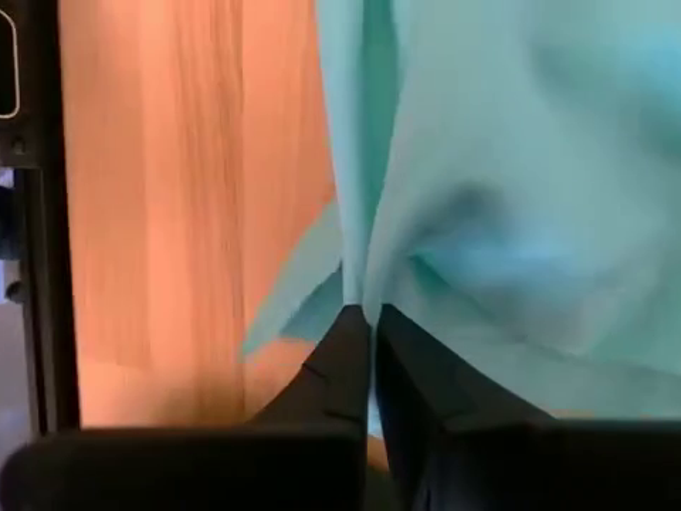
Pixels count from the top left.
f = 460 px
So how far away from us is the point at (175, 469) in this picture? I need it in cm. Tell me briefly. Looks like 3.4 cm.
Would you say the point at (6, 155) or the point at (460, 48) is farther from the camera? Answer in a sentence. That's the point at (6, 155).
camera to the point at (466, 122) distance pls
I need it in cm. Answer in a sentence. I'd say 13.2 cm.
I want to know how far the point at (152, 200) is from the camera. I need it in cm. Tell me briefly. Looks like 18.3 cm.
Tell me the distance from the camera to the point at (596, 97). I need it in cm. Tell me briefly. Maybe 12.4 cm.
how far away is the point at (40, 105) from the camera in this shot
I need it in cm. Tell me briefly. Approximately 19.2 cm.
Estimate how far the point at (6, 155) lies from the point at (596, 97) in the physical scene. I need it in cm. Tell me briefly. About 22.7 cm apart.
